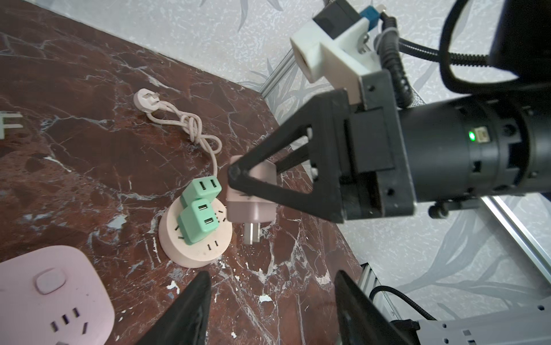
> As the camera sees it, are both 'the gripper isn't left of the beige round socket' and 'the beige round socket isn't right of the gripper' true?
yes
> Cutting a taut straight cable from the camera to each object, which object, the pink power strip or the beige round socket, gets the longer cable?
the beige round socket
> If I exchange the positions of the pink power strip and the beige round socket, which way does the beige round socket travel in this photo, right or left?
left
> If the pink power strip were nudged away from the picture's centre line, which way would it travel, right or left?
left
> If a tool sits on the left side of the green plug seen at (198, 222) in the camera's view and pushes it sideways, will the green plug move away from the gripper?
no
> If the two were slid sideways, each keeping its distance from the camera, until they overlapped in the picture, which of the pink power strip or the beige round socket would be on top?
the pink power strip
